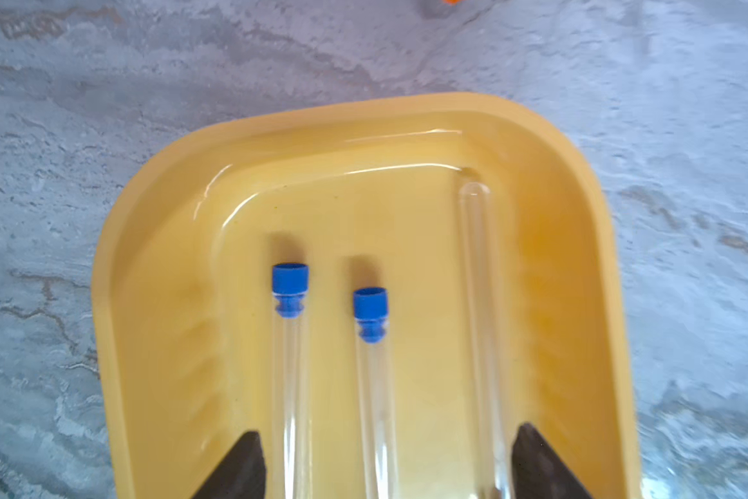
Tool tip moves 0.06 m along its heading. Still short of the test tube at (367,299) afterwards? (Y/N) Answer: Y.
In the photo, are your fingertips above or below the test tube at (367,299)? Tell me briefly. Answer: The fingertips appear below the test tube at (367,299) in the photo.
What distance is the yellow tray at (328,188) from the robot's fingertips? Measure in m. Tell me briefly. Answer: Close to 0.119 m.
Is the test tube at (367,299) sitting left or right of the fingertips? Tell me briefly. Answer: Hmm, left.
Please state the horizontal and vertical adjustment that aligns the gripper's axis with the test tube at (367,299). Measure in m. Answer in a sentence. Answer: Go 0.010 m to the left and 0.032 m down.
